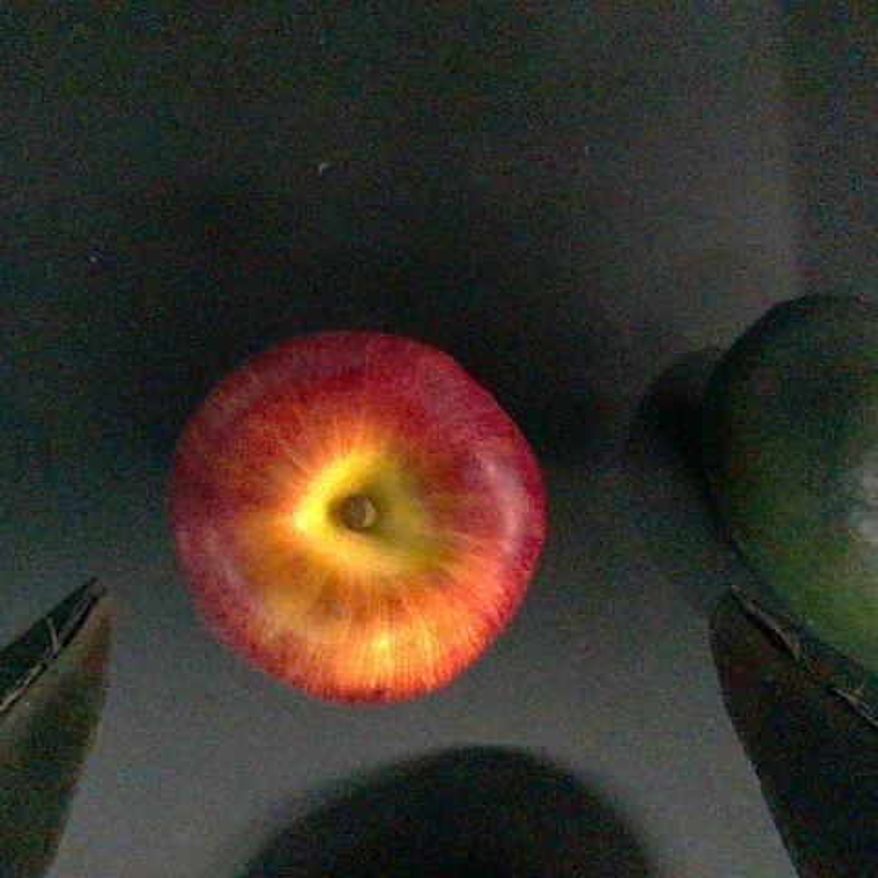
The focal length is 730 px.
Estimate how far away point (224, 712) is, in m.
0.191
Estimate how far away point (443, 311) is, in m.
0.208
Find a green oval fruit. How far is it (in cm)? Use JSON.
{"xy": [820, 401], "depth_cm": 16.2}
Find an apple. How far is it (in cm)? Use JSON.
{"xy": [357, 498], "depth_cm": 13.9}
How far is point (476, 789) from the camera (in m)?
0.188
